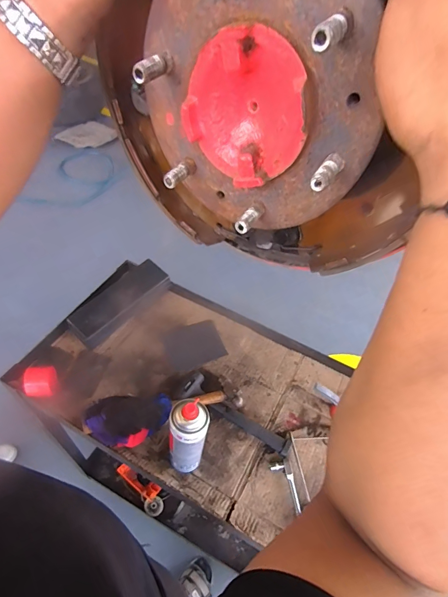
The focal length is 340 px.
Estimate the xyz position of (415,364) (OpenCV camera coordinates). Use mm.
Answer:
(92, 34, 169)

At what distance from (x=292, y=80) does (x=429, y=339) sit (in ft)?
0.570

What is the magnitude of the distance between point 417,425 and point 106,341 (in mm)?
763

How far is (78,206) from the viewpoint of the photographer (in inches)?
100.07

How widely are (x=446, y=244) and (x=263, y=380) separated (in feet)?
2.293

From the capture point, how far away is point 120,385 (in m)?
0.755

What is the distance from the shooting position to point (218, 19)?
0.242m

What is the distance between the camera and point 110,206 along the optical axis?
259.0 cm

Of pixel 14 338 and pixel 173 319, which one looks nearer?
pixel 173 319

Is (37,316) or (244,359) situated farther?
(37,316)

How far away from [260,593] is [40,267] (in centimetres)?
243.8

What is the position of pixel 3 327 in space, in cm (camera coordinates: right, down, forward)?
(-131.3, 18.4, 193.9)

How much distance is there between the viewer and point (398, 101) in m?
0.159

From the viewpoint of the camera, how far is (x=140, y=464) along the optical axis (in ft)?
2.034

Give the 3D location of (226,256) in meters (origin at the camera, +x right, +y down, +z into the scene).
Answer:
(0.002, -0.272, 2.548)

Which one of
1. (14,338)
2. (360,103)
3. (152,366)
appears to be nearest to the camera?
(360,103)

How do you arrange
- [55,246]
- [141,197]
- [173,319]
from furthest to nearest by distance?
1. [141,197]
2. [55,246]
3. [173,319]

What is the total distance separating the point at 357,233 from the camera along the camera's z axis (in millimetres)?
321

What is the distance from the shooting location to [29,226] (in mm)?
2352

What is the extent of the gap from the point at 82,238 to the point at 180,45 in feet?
7.842

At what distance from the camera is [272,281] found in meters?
2.405

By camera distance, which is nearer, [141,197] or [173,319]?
[173,319]

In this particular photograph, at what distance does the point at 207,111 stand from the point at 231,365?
2.084 feet
